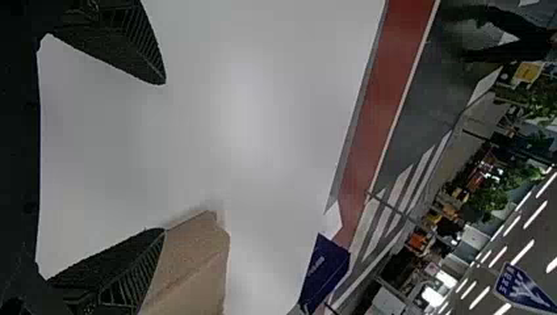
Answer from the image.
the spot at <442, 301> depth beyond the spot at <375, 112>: 5.08 m.
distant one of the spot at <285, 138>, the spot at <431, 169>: The spot at <431, 169>.
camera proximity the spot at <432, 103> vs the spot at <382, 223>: The spot at <432, 103>.
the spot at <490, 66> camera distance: 5.41 m.
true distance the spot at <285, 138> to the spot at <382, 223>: 5.37 m.
